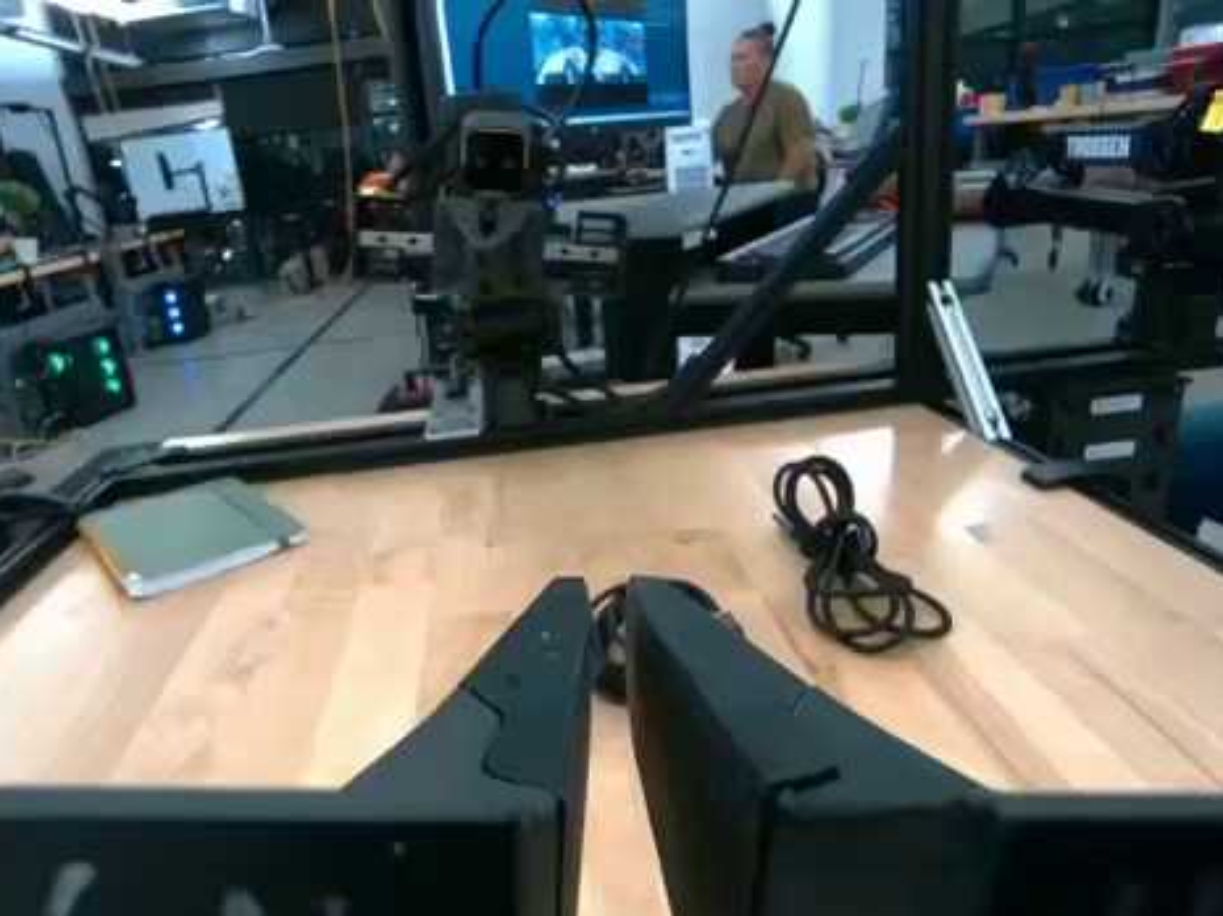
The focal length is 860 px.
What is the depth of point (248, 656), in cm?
48.1
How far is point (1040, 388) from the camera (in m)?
0.760
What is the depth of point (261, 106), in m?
5.380
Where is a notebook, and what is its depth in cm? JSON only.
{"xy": [172, 538], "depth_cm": 63.8}
